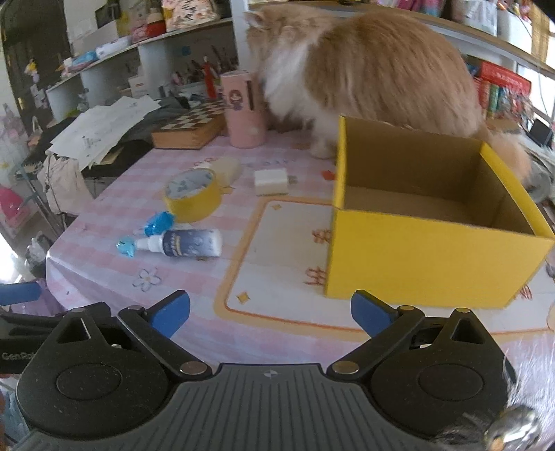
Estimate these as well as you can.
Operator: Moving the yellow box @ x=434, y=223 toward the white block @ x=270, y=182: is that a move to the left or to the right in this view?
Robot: left
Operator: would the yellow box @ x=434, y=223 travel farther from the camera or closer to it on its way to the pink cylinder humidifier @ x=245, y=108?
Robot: farther
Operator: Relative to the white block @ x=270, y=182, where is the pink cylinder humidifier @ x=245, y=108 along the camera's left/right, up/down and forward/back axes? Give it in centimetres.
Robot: left 4.8, up 17.0, forward 8.7
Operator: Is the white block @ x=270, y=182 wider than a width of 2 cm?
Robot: yes
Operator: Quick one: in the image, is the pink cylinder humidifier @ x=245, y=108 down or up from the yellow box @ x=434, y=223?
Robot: up
